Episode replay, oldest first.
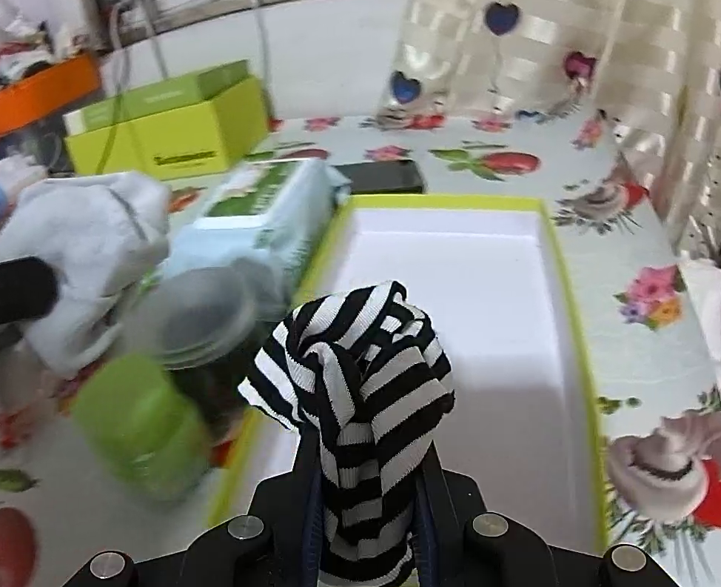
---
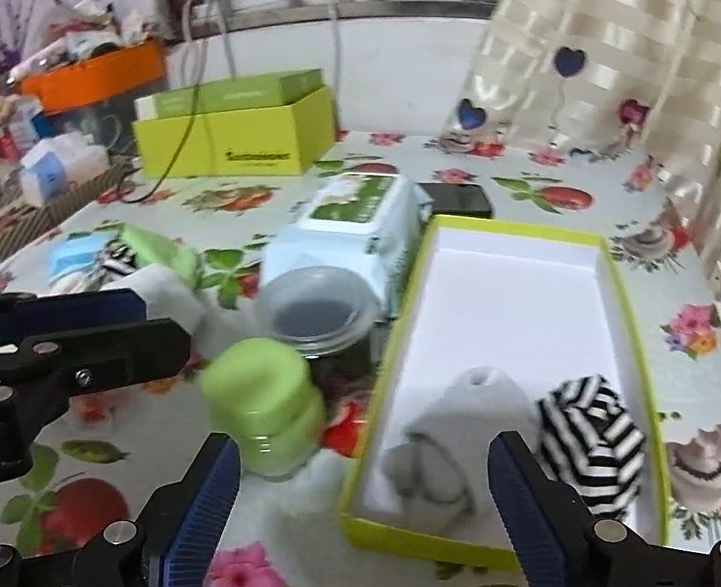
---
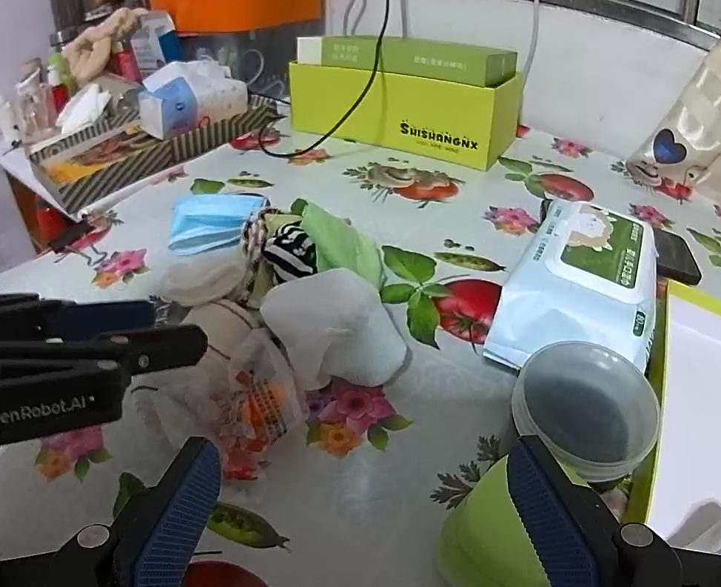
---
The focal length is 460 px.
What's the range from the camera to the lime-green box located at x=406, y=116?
494 millimetres.
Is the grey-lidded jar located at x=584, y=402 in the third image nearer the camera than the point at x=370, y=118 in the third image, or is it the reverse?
The grey-lidded jar located at x=584, y=402 in the third image.
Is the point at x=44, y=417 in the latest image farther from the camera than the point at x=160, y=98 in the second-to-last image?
Nope.
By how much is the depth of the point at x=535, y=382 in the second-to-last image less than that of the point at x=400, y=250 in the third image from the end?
74 millimetres.
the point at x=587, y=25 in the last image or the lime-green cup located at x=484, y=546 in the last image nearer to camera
The lime-green cup located at x=484, y=546 in the last image.
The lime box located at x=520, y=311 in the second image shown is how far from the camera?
330 millimetres.
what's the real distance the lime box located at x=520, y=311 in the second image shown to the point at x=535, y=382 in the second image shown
73 millimetres.
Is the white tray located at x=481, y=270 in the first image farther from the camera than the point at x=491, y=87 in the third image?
Nope.
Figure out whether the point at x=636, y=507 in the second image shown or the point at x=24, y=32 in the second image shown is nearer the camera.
The point at x=636, y=507 in the second image shown.
